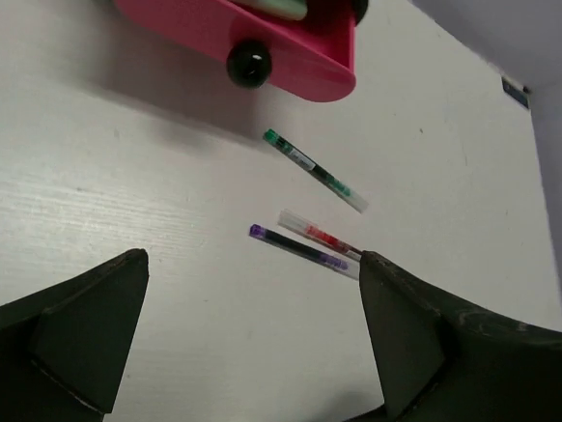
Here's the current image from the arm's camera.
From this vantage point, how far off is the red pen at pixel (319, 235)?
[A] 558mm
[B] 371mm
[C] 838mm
B
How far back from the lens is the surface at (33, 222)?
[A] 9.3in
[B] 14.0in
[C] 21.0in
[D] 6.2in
A
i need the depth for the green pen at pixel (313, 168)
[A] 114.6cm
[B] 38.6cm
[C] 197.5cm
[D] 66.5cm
B
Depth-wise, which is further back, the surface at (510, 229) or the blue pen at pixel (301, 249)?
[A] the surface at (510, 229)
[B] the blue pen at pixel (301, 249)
A
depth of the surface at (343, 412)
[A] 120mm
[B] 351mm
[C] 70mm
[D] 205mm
B
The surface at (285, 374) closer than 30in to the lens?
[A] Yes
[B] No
A
